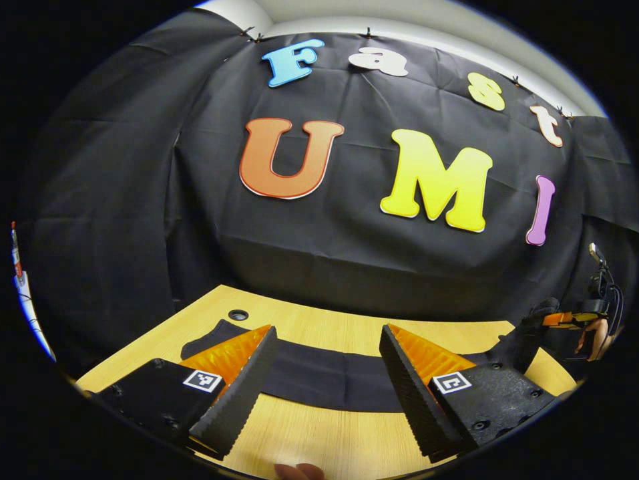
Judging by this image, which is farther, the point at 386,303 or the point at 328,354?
the point at 386,303

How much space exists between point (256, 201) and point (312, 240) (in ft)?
0.630

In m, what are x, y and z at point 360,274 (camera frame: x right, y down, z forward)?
(0.108, 0.103, 0.544)

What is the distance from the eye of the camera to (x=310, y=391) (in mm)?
249

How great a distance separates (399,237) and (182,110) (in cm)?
86.7

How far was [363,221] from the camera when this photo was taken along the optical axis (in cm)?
52.4

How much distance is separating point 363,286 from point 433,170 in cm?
40.2

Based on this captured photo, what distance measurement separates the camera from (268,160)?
532 millimetres

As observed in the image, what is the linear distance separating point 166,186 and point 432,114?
862 mm

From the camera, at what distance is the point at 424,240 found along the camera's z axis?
0.511m

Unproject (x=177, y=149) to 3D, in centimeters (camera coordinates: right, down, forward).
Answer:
(-48.6, -34.3, 54.1)

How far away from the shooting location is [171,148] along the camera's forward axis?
1.752 feet

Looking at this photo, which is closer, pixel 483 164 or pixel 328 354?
pixel 328 354

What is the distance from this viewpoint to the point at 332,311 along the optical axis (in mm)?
547

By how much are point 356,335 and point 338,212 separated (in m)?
0.341

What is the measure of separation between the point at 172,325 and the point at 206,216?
0.366m

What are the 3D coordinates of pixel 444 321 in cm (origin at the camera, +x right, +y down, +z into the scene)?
(39.4, 29.6, 55.2)

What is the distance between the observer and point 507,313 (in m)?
0.518

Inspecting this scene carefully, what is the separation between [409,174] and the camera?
492 millimetres

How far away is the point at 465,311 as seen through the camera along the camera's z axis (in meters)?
0.539

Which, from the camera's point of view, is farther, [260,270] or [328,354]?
[260,270]
